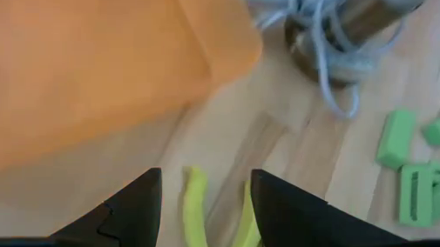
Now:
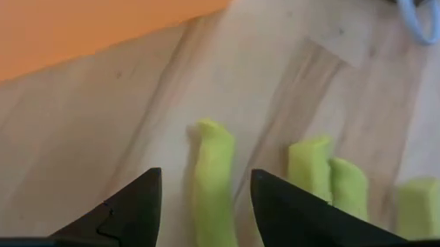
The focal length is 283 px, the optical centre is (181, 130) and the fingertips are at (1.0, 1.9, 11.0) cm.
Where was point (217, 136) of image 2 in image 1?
[198, 175]
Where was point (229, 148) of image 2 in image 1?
[205, 185]
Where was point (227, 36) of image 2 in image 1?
[209, 114]
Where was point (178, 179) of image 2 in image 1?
[174, 206]
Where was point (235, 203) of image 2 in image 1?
[207, 222]
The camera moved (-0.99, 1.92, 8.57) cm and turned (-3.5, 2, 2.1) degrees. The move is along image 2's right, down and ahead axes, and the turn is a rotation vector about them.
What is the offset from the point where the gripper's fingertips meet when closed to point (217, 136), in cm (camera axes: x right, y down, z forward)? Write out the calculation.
In image 1: (198, 175)
Lens distortion: small
Corrected for the turn = (198, 175) rotated by (3.5, -2, -2.1) degrees = (189, 157)
Disparity in x = 189 − 217 = -28 px
Pixels from centre = 189 − 181 = 8 px
Depth = (focal length × move right − pixels from centre × move ahead) ÷ disparity = (283 × (-0.99) − 8 × 8.57) ÷ (-28) = (-280.17 − 68.56) ÷ (-28) = -348.73 ÷ (-28) = 12.5 cm
Right of the camera = (x − centre x) × depth ÷ focal length = (217 − 181) × 12.5 ÷ 283 = 1.6 cm
Down from the camera = (y − centre y) × depth ÷ focal length = (136 − 130) × 12.5 ÷ 283 = 0.3 cm
From the fingertips = (right, down, depth) − fingertips = (1.6, 0.3, 12.5) − (1.0, 1.9, 11.0) = (0.6, -1.6, 1.5) cm
If I closed now, would that point be between the fingertips? no
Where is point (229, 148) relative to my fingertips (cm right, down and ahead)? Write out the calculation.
In image 1: (205, 185)
Lens distortion: small
Corrected for the turn = (205, 185) rotated by (3.5, -2, -2.1) degrees = (197, 166)
Disparity in x = 197 − 229 = -32 px
Pixels from centre = 197 − 181 = 16 px
Depth = (focal length × move right − pixels from centre × move ahead) ÷ disparity = (283 × (-0.99) − 16 × 8.57) ÷ (-32) = (-280.17 − 137.12) ÷ (-32) = -417.29 ÷ (-32) = 13.0 cm
Right of the camera = (x − centre x) × depth ÷ focal length = (229 − 181) × 13.0 ÷ 283 = 2.2 cm
Down from the camera = (y − centre y) × depth ÷ focal length = (148 − 130) × 13.0 ÷ 283 = 0.8 cm
From the fingertips = (right, down, depth) − fingertips = (2.2, 0.8, 13.0) − (1.0, 1.9, 11.0) = (1.2, -1.1, 2.0) cm
If I closed now, would that point be between the fingertips? no
